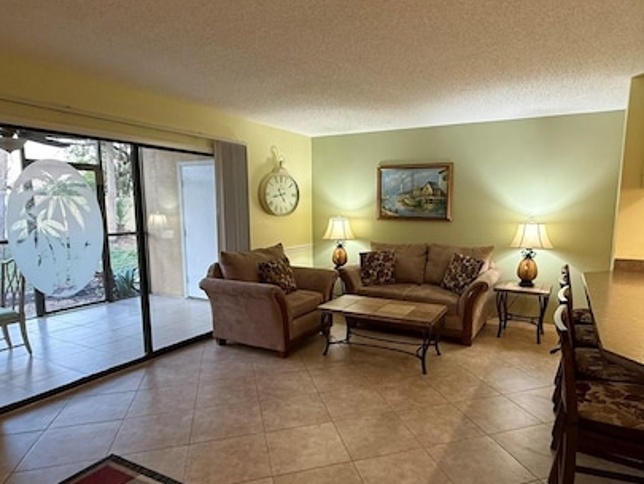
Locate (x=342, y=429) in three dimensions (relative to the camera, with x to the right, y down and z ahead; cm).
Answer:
(15, 121, 247)

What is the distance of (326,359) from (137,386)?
61.7 inches

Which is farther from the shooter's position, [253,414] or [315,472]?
[253,414]

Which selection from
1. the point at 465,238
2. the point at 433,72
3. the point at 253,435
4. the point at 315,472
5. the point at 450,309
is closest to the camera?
the point at 315,472

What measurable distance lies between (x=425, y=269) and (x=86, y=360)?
351 centimetres

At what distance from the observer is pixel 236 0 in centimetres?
202

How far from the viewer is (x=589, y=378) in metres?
1.76

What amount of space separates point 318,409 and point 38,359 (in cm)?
264

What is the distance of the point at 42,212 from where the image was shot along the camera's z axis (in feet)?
10.2

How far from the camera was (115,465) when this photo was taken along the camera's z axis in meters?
2.23

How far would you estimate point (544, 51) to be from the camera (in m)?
2.42

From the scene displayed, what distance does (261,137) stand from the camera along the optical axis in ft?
15.9

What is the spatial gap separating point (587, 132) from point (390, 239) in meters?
2.51

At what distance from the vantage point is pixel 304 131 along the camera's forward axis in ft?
17.3

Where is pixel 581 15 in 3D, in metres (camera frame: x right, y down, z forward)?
(1.34, -1.16, 1.96)

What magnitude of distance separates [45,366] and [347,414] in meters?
2.66

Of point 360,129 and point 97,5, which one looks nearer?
point 97,5

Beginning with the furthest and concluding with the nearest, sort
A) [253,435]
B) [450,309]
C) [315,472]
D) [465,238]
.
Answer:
[465,238], [450,309], [253,435], [315,472]

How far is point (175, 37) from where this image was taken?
247cm

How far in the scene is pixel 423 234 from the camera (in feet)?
16.3

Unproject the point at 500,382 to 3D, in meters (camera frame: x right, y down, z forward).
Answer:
(1.45, 1.14, 2.98)

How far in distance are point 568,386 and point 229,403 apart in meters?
2.24

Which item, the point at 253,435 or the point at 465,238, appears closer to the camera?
the point at 253,435
